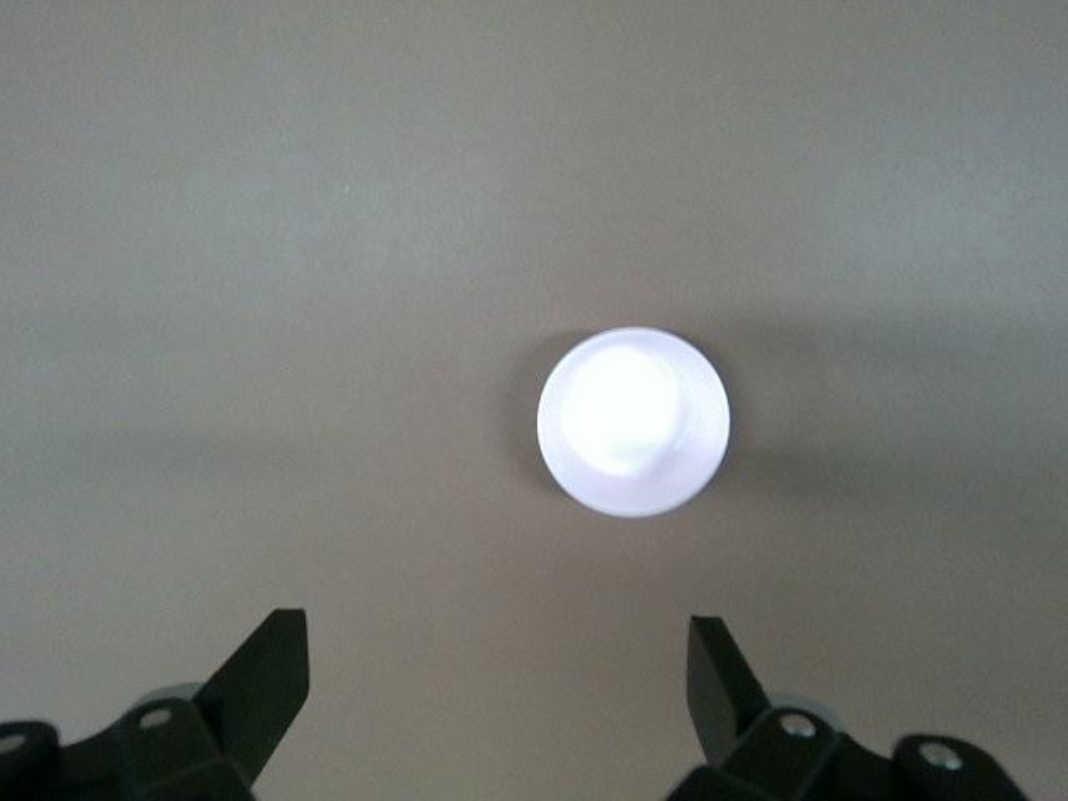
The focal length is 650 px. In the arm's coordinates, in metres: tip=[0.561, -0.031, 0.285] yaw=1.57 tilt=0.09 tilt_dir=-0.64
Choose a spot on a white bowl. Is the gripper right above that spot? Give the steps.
White bowl: at (631, 409)
Where the gripper would land: (545, 437)
Error right in the image: about 0.058 m
Error up in the image: about 0.014 m
Image right, in the arm's axes = (cos(yaw), sin(yaw)) = (cos(1.57), sin(1.57)) = (0.001, 1.000)
Image up, in the arm's axes = (-sin(yaw), cos(yaw)) = (-1.000, 0.001)
Move = error right * image right + error up * image up = 0.058 * (0.001, 1.000) + 0.014 * (-1.000, 0.001) = (-0.014, 0.058) m
Target = tip + move = (0.561, -0.031) + (-0.014, 0.058) = (0.547, 0.027) m
Distance to move = sqrt((-0.014)^2 + 0.058^2) = 0.060 m
Lined up (within 0.02 m)? 0.060 >= 0.02, so no
